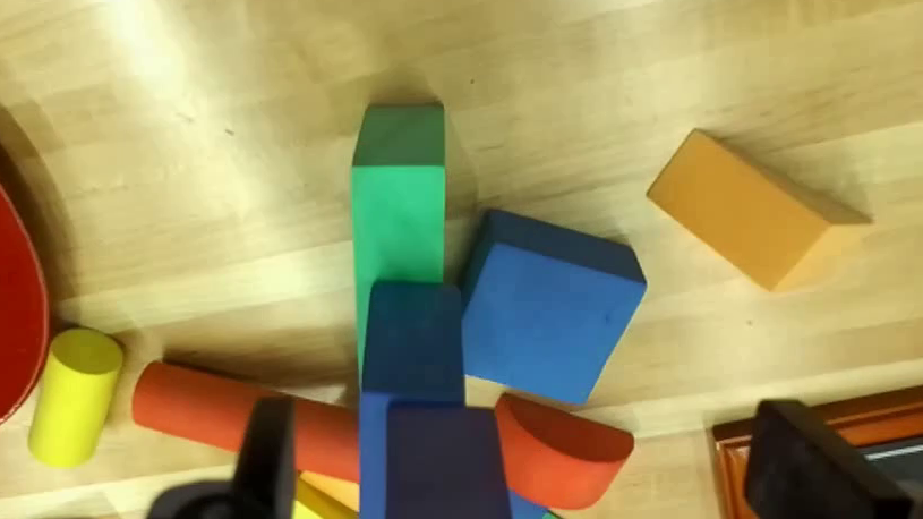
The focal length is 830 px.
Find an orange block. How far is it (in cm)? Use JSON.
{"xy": [780, 228], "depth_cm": 35.4}
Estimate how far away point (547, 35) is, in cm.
35.8
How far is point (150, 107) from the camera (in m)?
0.389
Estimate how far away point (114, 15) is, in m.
0.367
